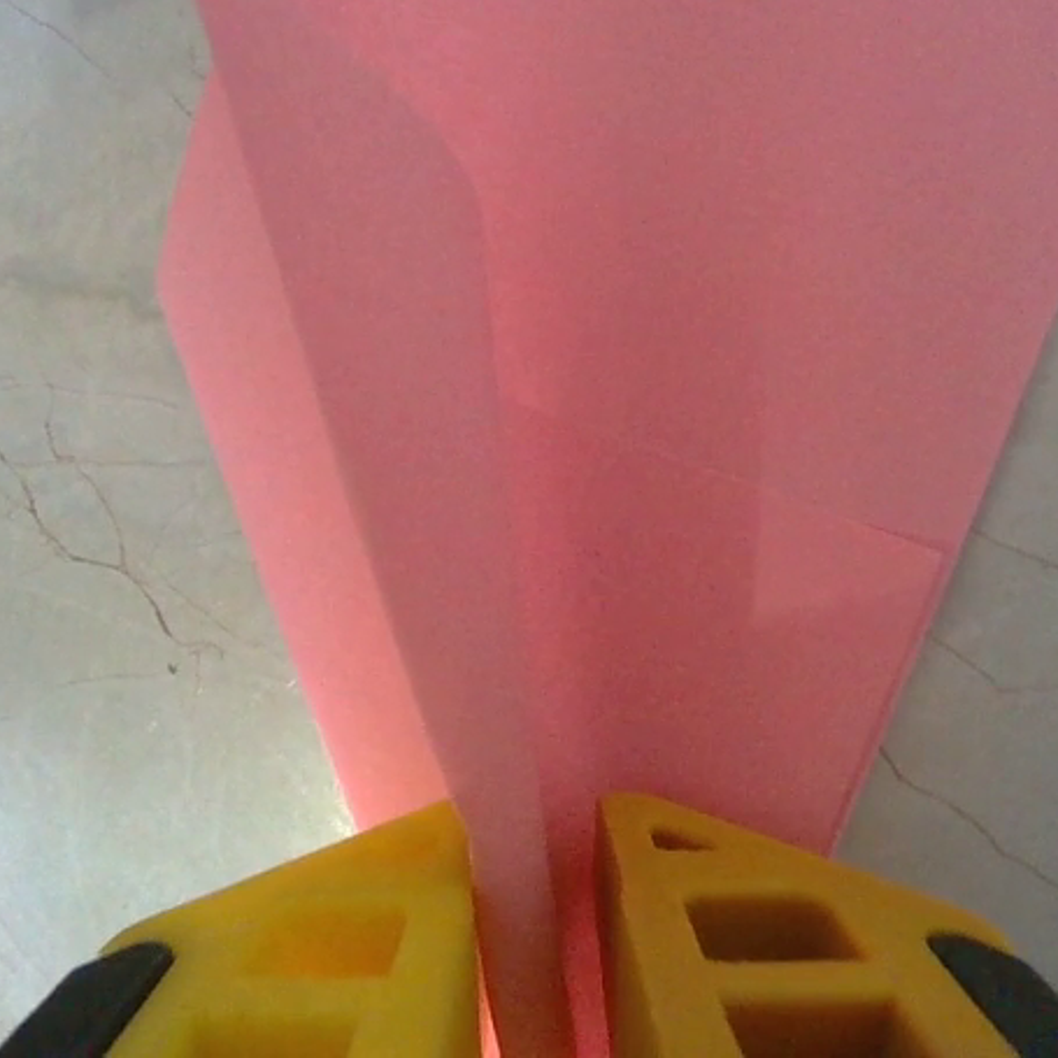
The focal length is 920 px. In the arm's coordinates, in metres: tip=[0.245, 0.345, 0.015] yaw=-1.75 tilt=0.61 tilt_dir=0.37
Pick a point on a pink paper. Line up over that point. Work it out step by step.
Pink paper: pixel (615, 280)
Spot straight below the gripper: (543, 847)
Error right in the picture ≈ 0.009 m
Error up in the picture ≈ 0.057 m
Picture right, in the arm's axes = (cos(yaw), sin(yaw)) = (cos(-1.75), sin(-1.75)) = (-0.178, -0.984)
Picture up, in the arm's axes = (-sin(yaw), cos(yaw)) = (0.984, -0.178)
Move = error right × picture right + error up × picture up = 0.009 × (-0.178, -0.984) + 0.057 × (0.984, -0.178) = (0.054, -0.019) m
Target = tip + move = (0.245, 0.345) + (0.054, -0.019) = (0.299, 0.326) m
Distance to move = √(0.054² + (-0.019)²) = 0.057 m
Already lined up (within 0.02 m)? 0.057 ≥ 0.02, so no
